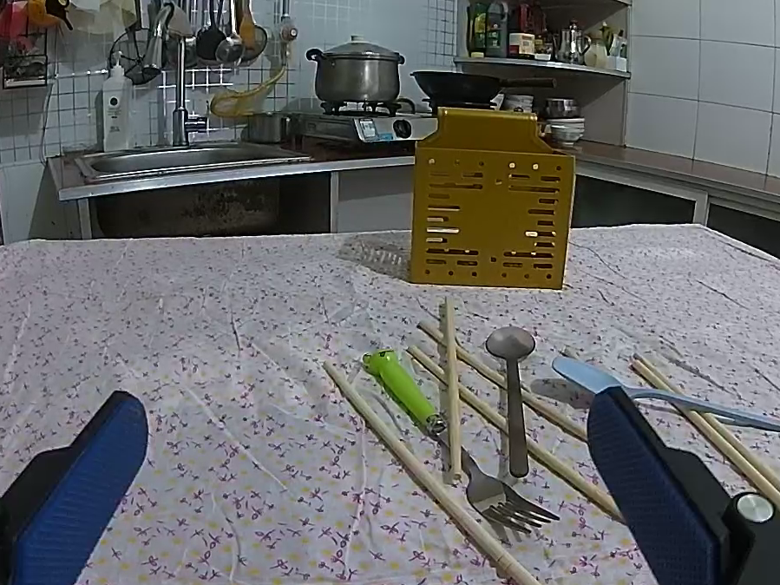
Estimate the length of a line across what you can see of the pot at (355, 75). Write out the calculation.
Actual span: about 24.0 cm
Edges: (315, 75), (399, 72)
Span in pixels = sqrt((399 - 315)^2 + (75 - 72)^2) = 84 px
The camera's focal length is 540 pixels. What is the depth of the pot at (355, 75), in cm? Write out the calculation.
Distance = focal length * actual span / span in pixels = 540 * 24.0 / 84 = 154.3 cm
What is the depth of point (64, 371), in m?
0.315
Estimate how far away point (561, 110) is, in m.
2.140
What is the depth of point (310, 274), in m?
0.518
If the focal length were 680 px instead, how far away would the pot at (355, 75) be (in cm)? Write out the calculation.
Distance = focal length * actual span / span in pixels = 680 * 24.0 / 84 = 194.3 cm
